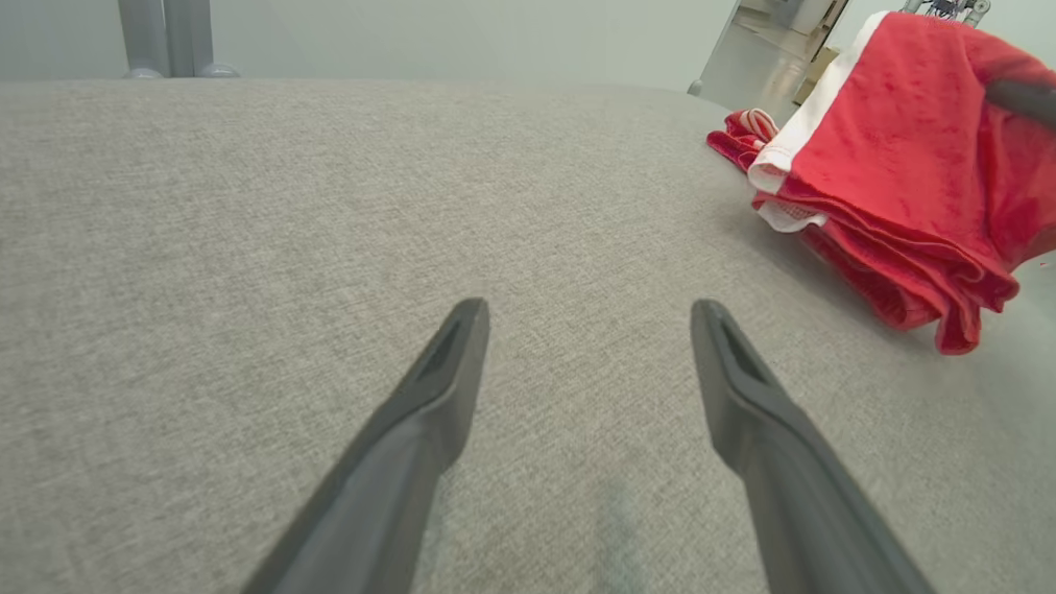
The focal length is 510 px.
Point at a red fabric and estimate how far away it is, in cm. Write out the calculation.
Pixel: (951, 188)
Opposite edges: (854, 65), (1023, 260)
Size in pixels = sqrt((1023 - 854)^2 + (260 - 65)^2) = 258 px
True size ≈ 13.5 cm
Distance from the camera = focal length * true size / size in pixels = 510 * 13.5 / 258 = 26.7 cm
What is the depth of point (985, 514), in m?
0.192
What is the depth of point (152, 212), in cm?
15.5
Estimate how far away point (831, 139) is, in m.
0.266
